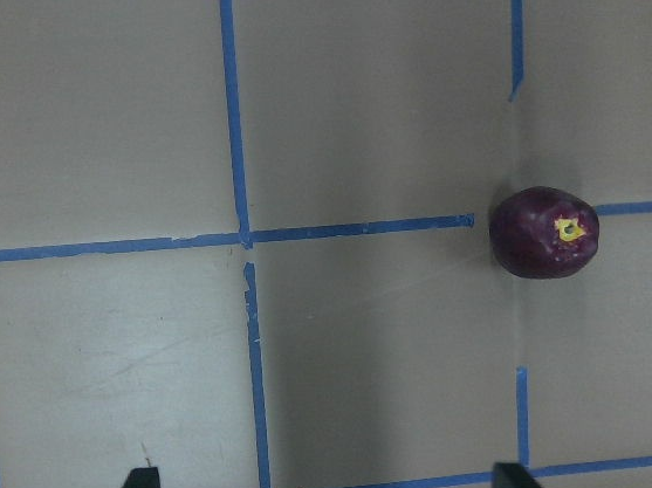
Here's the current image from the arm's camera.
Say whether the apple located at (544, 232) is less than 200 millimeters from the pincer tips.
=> No.
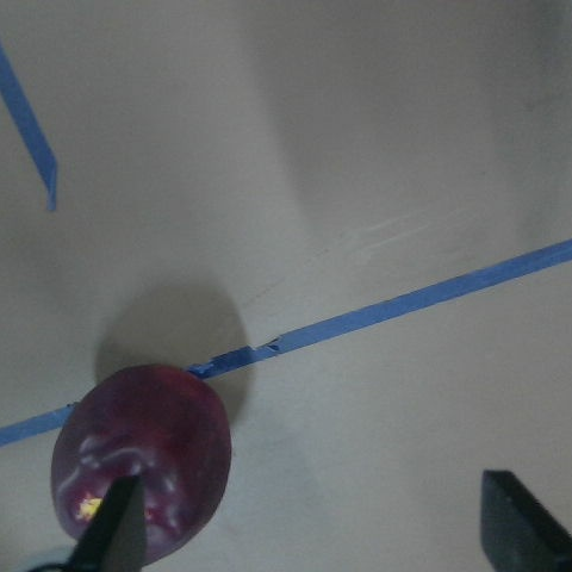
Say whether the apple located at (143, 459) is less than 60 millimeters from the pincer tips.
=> No.
